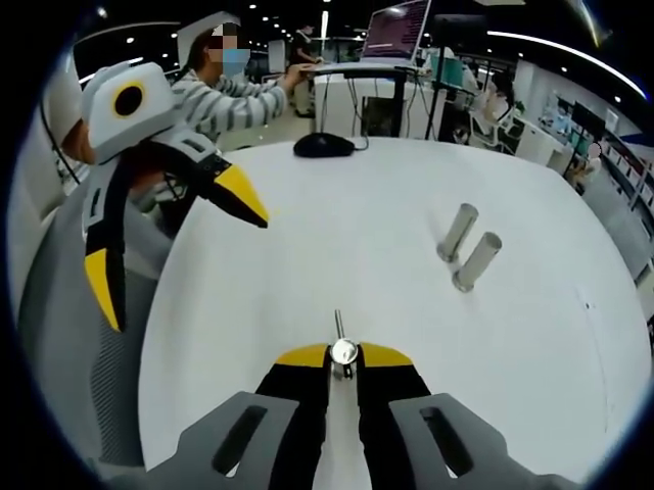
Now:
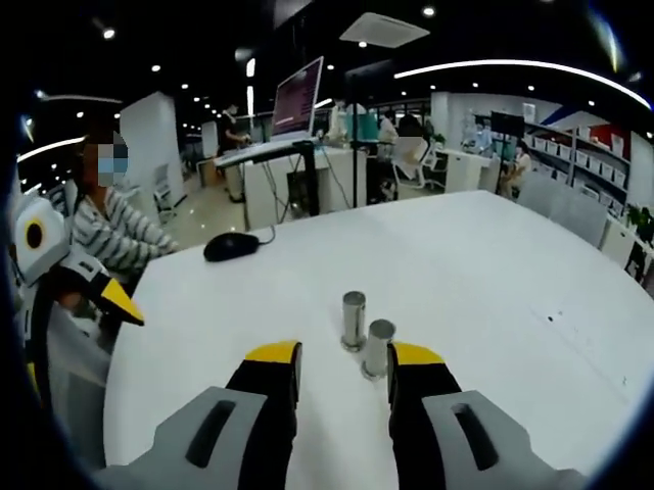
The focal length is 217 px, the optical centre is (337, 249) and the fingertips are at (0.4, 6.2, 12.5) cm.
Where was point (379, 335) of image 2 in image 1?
[491, 243]
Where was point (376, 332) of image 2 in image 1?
[489, 240]
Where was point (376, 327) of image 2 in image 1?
[489, 236]
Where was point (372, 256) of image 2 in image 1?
[461, 188]
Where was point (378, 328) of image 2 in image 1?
[490, 238]
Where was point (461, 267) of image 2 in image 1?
[532, 226]
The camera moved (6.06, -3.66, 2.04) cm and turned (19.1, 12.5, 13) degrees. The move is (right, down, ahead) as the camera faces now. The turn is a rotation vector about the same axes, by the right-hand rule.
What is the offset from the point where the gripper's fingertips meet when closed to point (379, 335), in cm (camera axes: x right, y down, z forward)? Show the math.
Same point in image 1: (491, 243)
Lens distortion: too large to triangulate
Estimated depth ~ 14.2 cm
Right of the camera ~ 2.9 cm
Down from the camera ~ 6.0 cm
Offset = (right, down, depth) - fingertips = (2.9, 6.0, 14.2) - (0.4, 6.2, 12.5) = (2.5, -0.2, 1.7) cm
Is that point where the fingertips would close? no
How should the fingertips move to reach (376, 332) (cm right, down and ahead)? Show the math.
Same point in image 1: (489, 240)
Lens distortion: too large to triangulate
Estimated depth ~ 14.4 cm
Right of the camera ~ 2.8 cm
Down from the camera ~ 5.8 cm
Offset = (right, down, depth) - fingertips = (2.8, 5.8, 14.4) - (0.4, 6.2, 12.5) = (2.4, -0.4, 1.9) cm
Is that point where the fingertips would close? no
